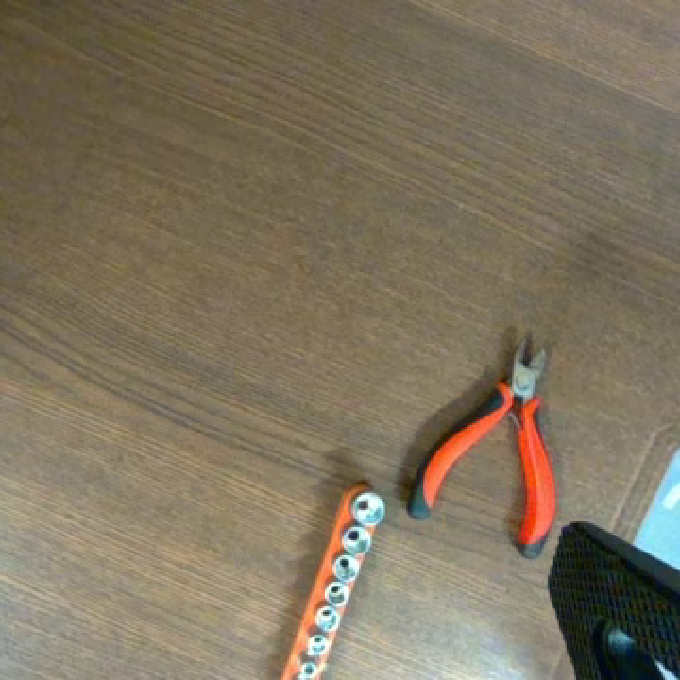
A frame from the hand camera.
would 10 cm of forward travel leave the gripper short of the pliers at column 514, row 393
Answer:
yep
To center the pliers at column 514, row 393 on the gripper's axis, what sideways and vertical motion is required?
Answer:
Shift 130 mm to the right and 93 mm down.
